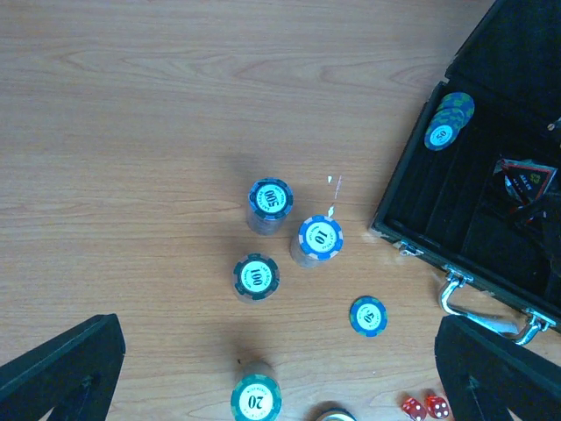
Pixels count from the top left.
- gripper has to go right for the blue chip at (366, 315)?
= Yes.
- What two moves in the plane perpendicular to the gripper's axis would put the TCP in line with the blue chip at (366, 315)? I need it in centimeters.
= 9 right, 17 down
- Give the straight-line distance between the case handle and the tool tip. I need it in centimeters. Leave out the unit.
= 38
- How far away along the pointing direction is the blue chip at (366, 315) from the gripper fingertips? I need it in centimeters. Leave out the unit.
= 21
